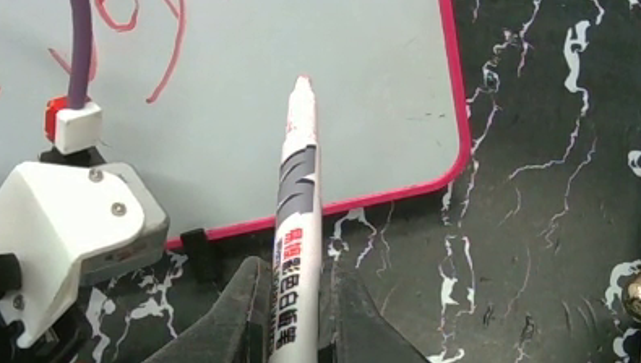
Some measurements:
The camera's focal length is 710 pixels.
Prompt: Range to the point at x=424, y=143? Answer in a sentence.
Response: From where the picture was taken, the point at x=424, y=143 is about 36.1 cm away.

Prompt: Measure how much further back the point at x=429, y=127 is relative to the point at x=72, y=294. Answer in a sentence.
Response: From the viewpoint, the point at x=429, y=127 is farther than the point at x=72, y=294 by approximately 7.9 cm.

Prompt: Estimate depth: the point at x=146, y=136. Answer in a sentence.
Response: The point at x=146, y=136 is at a depth of 35.2 cm.

